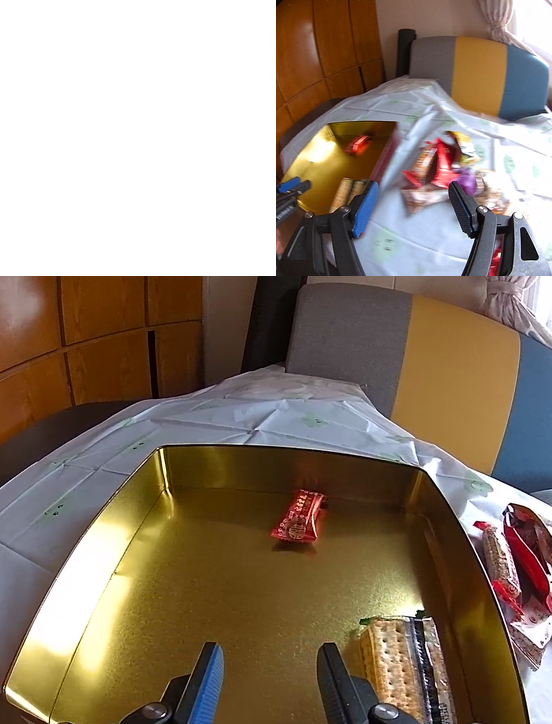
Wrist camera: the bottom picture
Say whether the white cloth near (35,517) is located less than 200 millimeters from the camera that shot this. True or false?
false
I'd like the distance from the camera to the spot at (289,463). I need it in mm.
Close to 316 millimeters.
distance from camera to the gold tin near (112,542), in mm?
Roughly 229 millimeters from the viewpoint.
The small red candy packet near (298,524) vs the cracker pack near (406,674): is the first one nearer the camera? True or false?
false
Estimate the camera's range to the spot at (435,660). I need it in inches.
Roughly 6.0 inches.
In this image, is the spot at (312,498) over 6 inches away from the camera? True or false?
true
